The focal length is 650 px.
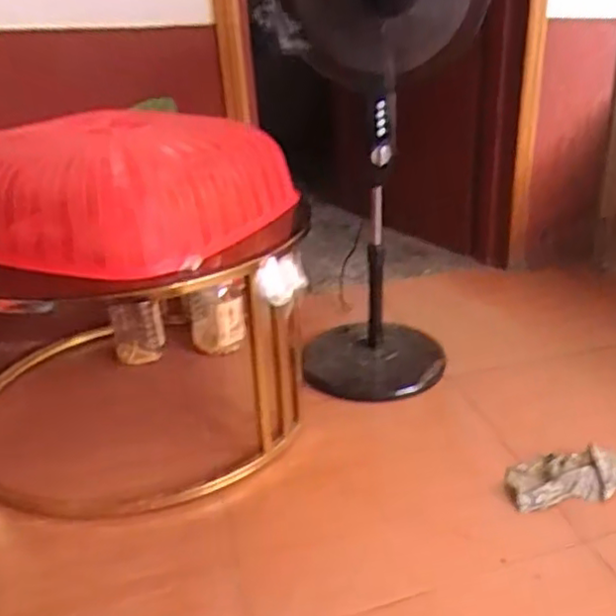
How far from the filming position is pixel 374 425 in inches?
56.76

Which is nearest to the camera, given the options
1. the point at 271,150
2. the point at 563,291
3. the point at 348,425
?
the point at 271,150

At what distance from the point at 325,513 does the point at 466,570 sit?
0.29 m

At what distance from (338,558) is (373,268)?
708mm

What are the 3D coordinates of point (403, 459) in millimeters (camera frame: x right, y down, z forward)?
(200, 315, 1329)

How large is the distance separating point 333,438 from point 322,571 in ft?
1.11

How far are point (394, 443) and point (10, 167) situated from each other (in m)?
0.88

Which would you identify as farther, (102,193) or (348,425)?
(348,425)

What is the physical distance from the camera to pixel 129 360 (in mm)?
1711

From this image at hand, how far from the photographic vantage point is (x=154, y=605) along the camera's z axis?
1.08 metres

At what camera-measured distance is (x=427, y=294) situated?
1921mm

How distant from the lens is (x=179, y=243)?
1150 mm

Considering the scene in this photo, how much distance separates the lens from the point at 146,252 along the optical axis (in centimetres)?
116.0

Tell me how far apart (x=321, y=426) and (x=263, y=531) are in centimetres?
30.5

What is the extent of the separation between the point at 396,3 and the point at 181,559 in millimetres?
1064

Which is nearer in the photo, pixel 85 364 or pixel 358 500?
pixel 358 500

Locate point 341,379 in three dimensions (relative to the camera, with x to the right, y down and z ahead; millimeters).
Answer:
(83, 175, 1577)

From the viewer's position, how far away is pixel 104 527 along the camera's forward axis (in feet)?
3.96

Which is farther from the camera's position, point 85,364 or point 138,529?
point 85,364

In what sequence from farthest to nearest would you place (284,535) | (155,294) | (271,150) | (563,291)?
(563,291) → (271,150) → (284,535) → (155,294)

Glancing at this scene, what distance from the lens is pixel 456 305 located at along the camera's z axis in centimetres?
187.8

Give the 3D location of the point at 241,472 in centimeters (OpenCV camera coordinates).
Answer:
(-12.7, 32.4, 128.9)

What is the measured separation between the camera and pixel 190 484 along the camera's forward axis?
4.156ft
